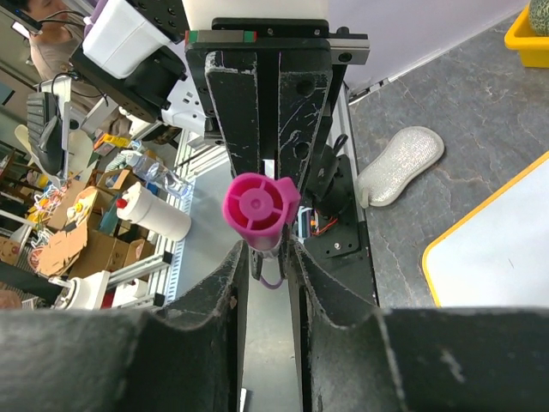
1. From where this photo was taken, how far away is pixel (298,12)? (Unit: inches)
That's 5.4 inches.
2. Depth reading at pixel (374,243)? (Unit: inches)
About 20.5 inches.
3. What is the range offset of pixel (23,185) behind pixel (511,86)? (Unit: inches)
My estimate is 145.4 inches.
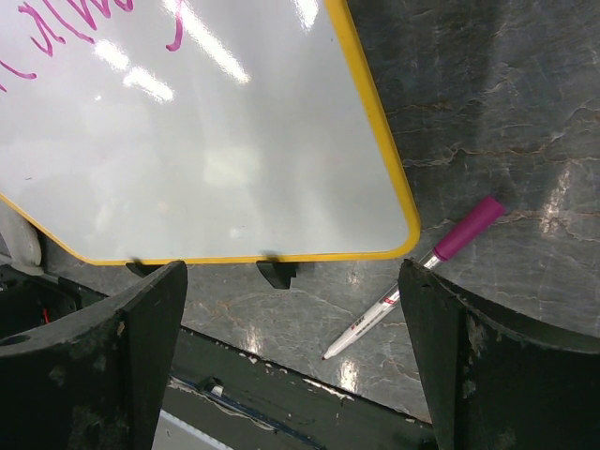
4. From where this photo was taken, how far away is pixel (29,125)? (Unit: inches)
That's 9.1 inches.
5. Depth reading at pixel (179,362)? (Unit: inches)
About 15.0 inches.
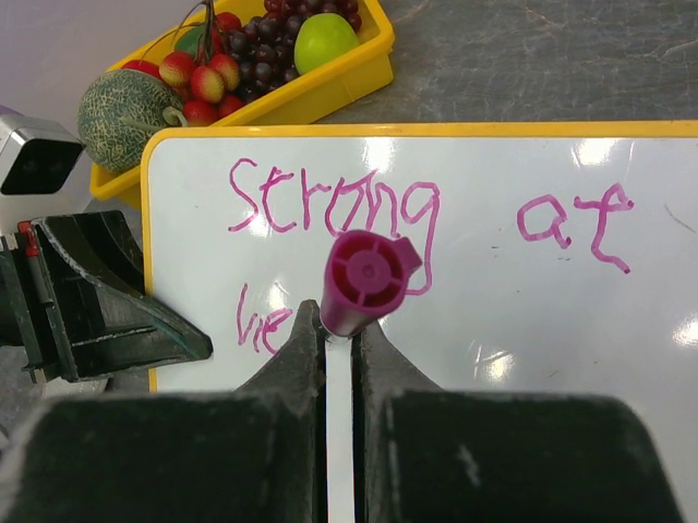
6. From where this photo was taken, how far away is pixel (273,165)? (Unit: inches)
That's 8.6 inches.
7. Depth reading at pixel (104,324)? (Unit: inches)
About 10.2 inches.
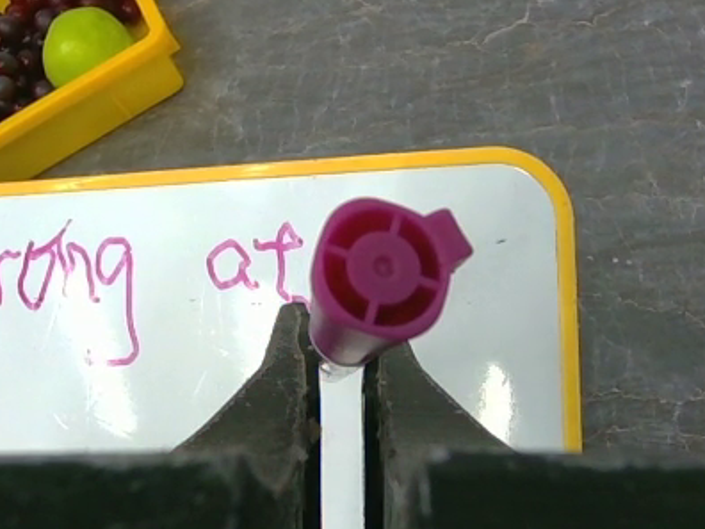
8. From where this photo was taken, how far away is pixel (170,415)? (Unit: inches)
That's 10.8 inches.
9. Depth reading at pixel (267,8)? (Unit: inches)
About 22.9 inches.
